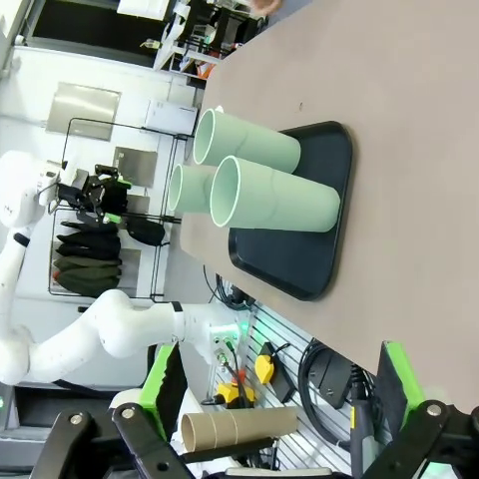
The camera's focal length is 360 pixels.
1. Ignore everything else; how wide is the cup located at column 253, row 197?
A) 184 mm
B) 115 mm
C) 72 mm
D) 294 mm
C) 72 mm
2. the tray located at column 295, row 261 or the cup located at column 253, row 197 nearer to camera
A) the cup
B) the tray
A) the cup
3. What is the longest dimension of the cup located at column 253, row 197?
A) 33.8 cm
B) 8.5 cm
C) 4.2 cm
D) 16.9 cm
D) 16.9 cm
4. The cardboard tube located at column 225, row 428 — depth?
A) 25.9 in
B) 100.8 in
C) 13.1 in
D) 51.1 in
A) 25.9 in
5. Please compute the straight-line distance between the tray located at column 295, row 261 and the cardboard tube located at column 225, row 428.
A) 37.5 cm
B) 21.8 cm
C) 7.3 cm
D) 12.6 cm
A) 37.5 cm
